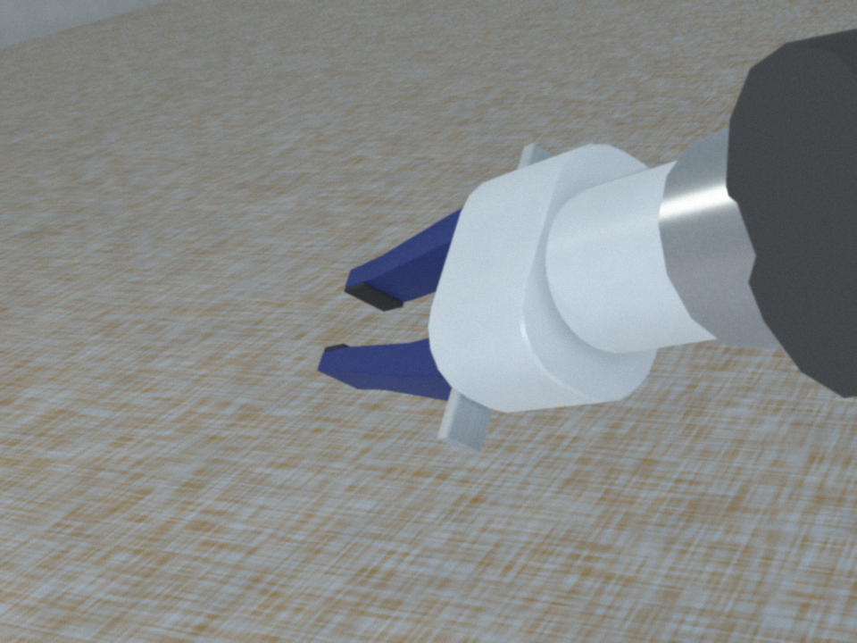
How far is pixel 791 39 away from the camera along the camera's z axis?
2.570 metres

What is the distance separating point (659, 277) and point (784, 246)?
0.168 ft

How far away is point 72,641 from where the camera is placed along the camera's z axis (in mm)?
915

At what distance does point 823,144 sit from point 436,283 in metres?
0.235

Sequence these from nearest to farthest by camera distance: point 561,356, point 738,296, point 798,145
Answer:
point 798,145, point 738,296, point 561,356

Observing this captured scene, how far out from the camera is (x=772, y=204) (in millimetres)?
295

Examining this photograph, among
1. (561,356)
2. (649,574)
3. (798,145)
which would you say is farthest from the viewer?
(649,574)

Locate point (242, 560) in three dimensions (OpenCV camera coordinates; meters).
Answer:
(-0.135, 0.174, 0.987)

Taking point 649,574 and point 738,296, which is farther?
point 649,574

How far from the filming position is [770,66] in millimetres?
283

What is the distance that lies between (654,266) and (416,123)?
2.020 metres

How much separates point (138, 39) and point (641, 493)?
10.890ft

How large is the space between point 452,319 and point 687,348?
865 mm

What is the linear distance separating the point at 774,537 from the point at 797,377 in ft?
0.871

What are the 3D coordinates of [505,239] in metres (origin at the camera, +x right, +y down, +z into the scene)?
(0.023, -0.024, 0.396)

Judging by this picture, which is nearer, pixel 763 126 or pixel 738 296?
pixel 763 126

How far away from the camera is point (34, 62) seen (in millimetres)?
3863

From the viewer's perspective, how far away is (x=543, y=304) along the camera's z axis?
38.0cm

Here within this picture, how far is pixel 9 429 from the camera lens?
1.288m

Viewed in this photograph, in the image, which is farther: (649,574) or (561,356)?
(649,574)

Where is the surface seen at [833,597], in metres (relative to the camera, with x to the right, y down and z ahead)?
(0.250, 0.171, 0.838)

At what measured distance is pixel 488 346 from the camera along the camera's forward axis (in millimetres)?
391

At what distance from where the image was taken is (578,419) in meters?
1.131
